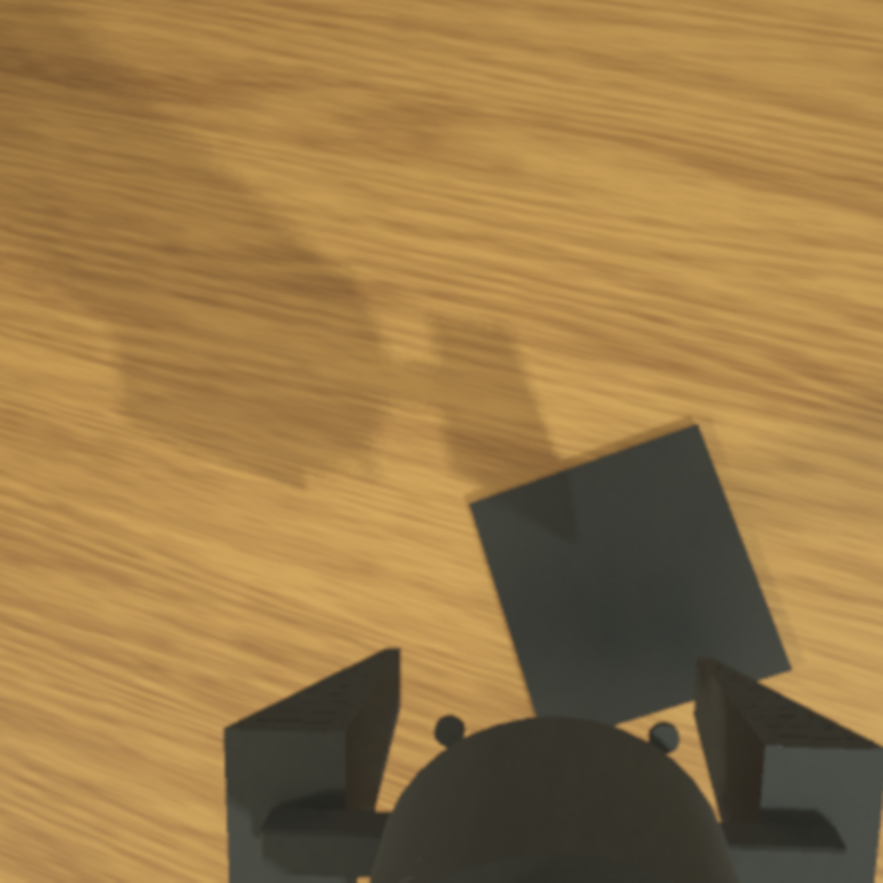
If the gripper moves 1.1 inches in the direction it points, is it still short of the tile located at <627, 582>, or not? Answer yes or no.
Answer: Yes
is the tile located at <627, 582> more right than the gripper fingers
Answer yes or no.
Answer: Yes
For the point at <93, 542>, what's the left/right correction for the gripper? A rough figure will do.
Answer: Left: 6 inches
